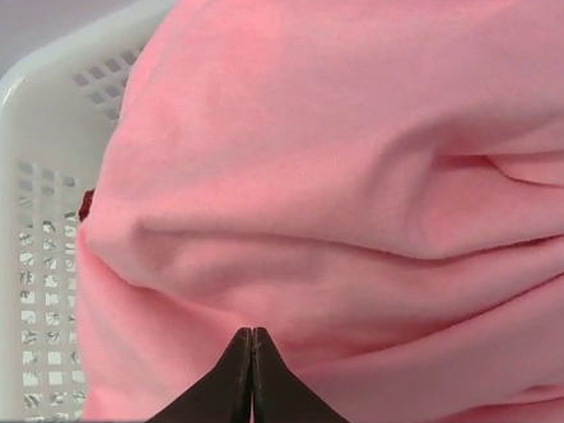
Operator: Which side of the fingers is the pink cloth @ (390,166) on, and how far over, in mm?
Robot: Right: 35 millimeters
Operator: What's the depth to the pink cloth, in mm?
Robot: Approx. 126 millimeters
